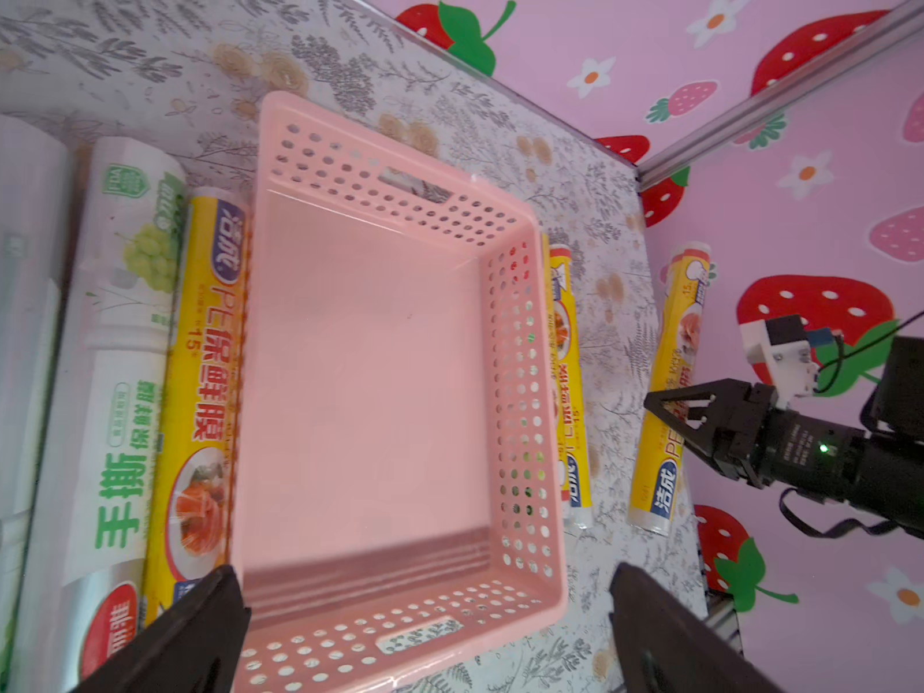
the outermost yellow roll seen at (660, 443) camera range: 0.39 m
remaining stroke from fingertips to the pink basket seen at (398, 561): 0.15 m
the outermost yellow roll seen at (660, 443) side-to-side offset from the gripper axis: Right 0.23 m
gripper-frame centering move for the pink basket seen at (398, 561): Left 0.03 m, down 0.20 m
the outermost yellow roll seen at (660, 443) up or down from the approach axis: Down
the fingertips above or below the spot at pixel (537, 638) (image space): Above
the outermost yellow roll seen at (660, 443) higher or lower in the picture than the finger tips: Higher
